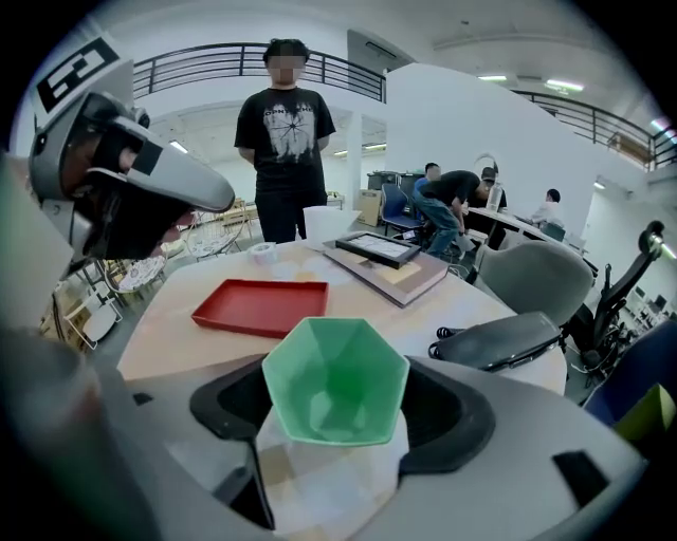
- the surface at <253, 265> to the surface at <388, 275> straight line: 29 centimetres
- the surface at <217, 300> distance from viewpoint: 23 centimetres
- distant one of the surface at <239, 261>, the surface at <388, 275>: the surface at <239, 261>
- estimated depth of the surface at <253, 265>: 34 centimetres
